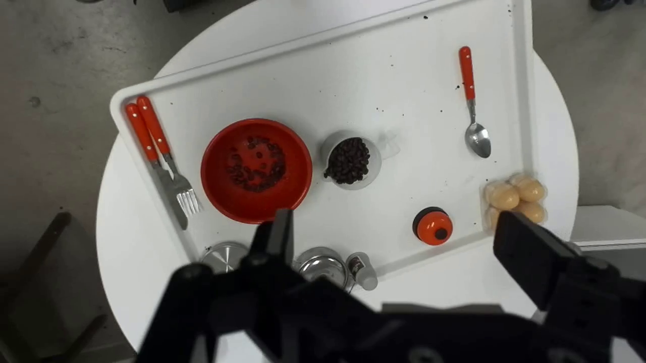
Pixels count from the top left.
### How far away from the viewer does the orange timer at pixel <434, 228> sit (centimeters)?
65.4 centimeters

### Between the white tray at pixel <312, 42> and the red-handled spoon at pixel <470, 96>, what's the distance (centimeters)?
28.2 centimeters

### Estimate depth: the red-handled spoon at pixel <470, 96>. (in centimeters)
62.6 centimeters

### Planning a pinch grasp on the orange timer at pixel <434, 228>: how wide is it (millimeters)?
69 millimeters

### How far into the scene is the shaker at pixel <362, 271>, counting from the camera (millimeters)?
638 millimeters

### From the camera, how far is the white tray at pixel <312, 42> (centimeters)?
54.8 centimeters

